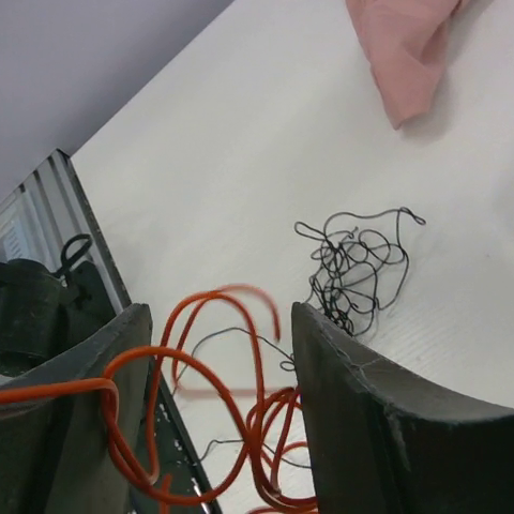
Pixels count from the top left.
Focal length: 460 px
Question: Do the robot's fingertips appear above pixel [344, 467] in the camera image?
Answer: Yes.

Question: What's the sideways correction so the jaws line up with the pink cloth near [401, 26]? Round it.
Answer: Close to 14 centimeters right.

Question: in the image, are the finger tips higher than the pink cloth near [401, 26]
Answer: No.

